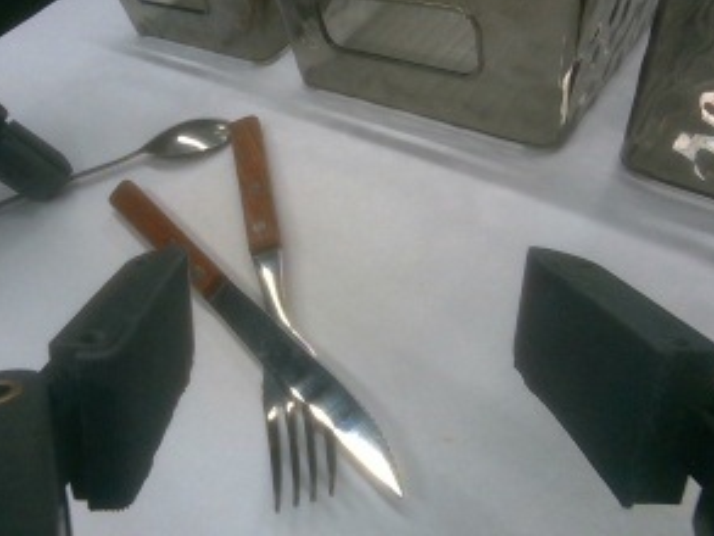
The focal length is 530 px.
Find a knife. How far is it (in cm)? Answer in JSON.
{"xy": [291, 364], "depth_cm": 19.0}
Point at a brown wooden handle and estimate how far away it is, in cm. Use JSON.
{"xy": [132, 203], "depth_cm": 26.4}
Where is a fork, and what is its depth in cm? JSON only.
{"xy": [283, 408], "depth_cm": 18.4}
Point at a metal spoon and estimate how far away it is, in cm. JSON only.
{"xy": [193, 137], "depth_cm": 30.2}
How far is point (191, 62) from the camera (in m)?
0.361
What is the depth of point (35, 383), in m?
0.065
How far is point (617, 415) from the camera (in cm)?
7.3
